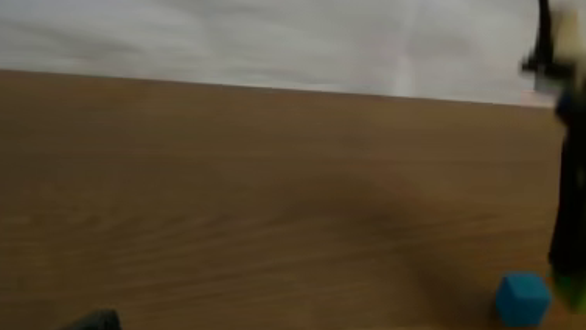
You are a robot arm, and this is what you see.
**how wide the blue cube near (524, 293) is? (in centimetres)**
around 3.6 cm

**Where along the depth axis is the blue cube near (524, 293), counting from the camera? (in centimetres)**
around 34.7 cm

